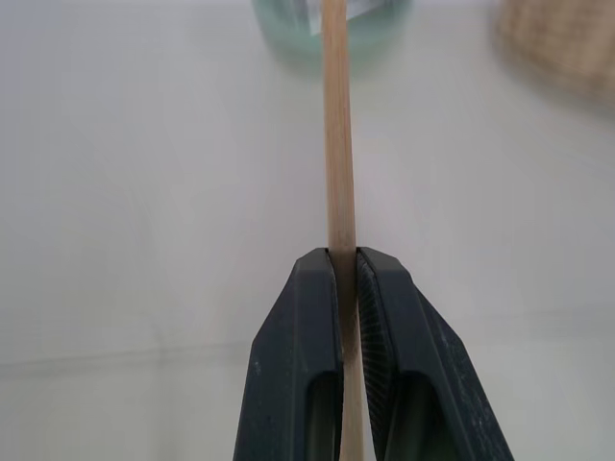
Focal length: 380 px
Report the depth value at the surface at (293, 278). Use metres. 0.076 metres.
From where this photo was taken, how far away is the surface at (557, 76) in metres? 0.297 metres.
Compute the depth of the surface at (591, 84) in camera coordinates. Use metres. 0.287 metres.
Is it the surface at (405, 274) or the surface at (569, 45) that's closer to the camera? The surface at (405, 274).
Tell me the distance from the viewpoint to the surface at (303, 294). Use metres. 0.071 metres.
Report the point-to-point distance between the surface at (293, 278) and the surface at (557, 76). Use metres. 0.328 metres.
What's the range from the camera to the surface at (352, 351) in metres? 0.093 metres.
